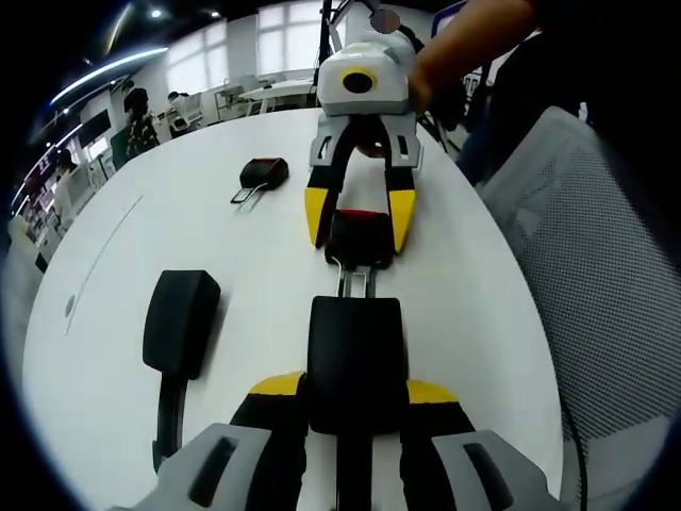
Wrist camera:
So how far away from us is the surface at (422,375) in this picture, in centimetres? 12.5 centimetres
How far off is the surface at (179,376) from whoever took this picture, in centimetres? 9.7 centimetres
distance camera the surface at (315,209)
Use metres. 0.174 metres
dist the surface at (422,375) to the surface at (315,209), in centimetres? 14.5 centimetres
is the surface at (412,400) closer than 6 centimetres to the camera no
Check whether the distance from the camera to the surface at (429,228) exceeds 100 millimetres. yes
